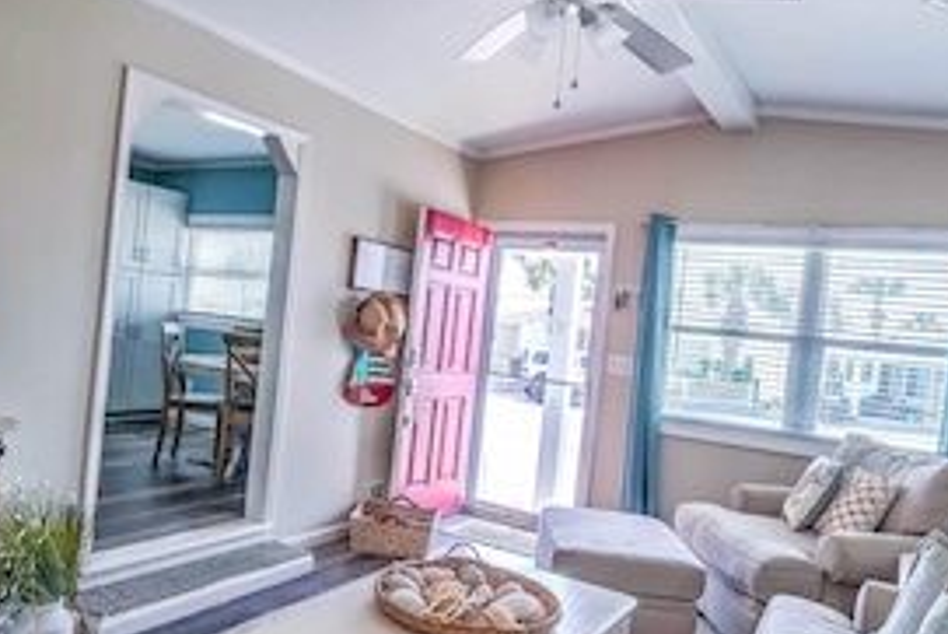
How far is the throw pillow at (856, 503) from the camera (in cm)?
351.2
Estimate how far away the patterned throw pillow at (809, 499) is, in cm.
374.6
